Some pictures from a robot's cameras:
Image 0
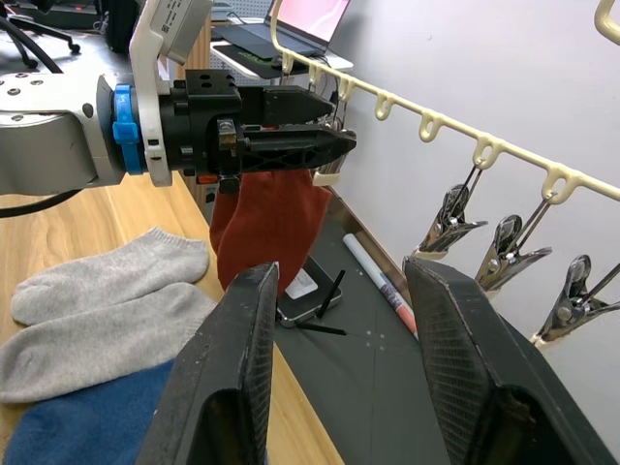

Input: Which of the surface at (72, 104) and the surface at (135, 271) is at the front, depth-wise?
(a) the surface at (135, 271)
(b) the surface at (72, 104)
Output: (b) the surface at (72, 104)
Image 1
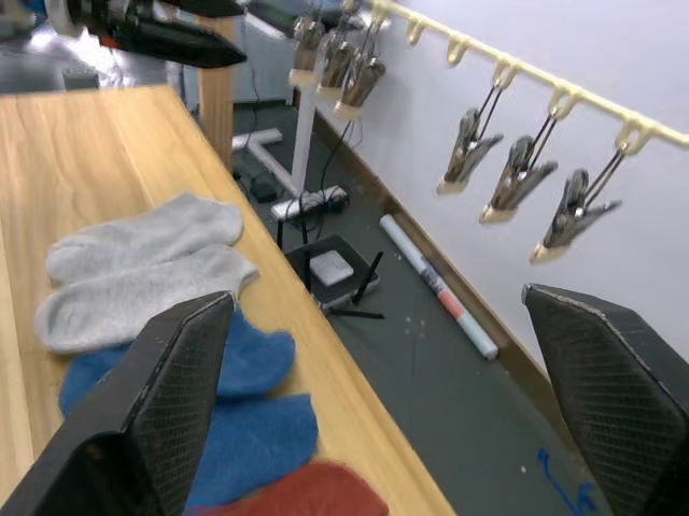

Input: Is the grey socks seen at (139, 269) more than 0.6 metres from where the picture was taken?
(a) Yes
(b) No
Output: (b) No
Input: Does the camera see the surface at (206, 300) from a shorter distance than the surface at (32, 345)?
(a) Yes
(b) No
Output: (a) Yes
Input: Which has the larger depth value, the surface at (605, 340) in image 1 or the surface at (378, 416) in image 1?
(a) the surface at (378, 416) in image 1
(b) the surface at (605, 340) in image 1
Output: (a) the surface at (378, 416) in image 1
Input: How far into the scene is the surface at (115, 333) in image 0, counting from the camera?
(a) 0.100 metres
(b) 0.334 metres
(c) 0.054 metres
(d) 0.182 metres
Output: (b) 0.334 metres
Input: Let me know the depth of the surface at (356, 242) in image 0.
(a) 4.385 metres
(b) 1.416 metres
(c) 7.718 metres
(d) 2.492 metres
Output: (b) 1.416 metres
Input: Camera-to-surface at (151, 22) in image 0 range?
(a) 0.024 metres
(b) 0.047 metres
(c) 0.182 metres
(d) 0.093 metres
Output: (c) 0.182 metres
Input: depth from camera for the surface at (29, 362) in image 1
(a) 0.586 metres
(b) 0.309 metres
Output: (b) 0.309 metres
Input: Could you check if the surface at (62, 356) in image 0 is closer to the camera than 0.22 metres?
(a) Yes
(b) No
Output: (b) No
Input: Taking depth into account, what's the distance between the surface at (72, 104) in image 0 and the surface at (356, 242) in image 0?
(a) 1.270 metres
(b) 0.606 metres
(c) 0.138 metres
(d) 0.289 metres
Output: (a) 1.270 metres
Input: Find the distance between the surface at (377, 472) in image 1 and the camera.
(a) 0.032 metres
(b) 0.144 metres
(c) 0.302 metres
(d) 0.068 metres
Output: (c) 0.302 metres
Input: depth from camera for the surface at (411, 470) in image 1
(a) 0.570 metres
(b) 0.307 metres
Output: (b) 0.307 metres
